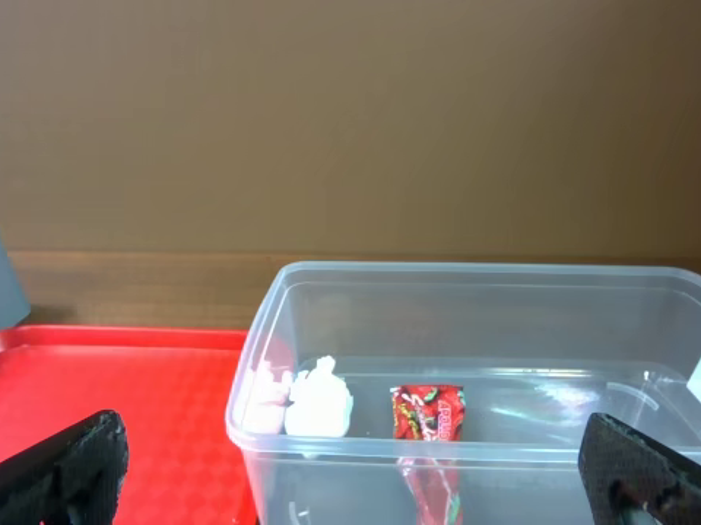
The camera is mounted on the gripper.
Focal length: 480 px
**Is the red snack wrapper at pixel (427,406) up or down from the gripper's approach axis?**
Go down.

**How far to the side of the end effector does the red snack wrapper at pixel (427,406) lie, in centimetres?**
Should be 5.4 cm right.

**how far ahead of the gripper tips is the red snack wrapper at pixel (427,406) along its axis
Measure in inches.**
The red snack wrapper at pixel (427,406): 8.1 in.

